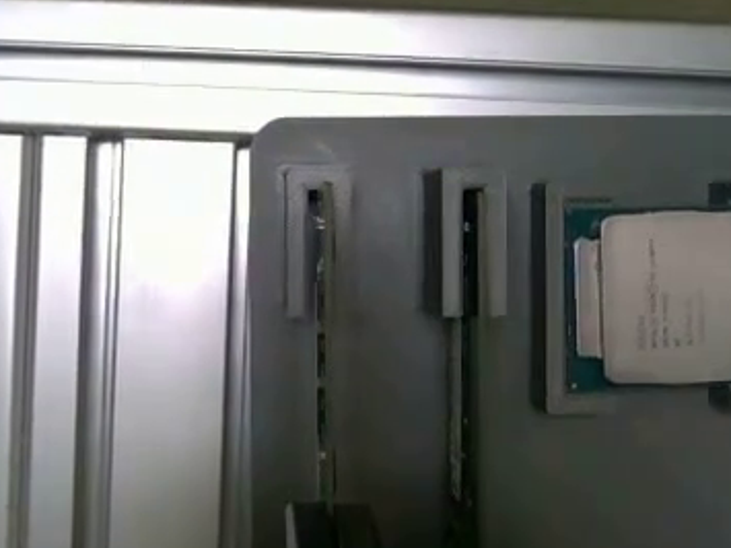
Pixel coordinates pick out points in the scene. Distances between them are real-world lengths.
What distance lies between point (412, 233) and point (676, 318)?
6.7 centimetres

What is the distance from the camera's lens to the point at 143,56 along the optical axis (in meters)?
0.213

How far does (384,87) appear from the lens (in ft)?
0.733

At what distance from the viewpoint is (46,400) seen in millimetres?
210

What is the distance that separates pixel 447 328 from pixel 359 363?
25mm

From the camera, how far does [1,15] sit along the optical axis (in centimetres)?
20.4

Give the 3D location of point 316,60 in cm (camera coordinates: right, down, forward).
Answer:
(-1.4, -5.8, 21.8)

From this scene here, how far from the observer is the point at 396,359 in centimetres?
21.6

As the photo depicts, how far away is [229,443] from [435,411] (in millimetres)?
55

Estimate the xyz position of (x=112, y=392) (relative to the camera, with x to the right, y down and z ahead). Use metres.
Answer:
(-0.068, 0.032, 0.214)

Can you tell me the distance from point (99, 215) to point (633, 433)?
6.00 inches

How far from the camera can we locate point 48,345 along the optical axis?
0.688ft

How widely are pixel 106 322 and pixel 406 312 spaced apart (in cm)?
8.0

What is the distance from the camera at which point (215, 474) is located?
0.217 metres

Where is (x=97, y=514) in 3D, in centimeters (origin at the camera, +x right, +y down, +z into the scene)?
(-7.2, 6.5, 21.5)

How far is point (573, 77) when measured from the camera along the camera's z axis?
9.04 inches

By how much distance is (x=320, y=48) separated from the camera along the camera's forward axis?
0.217 meters

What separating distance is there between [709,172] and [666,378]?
0.056m
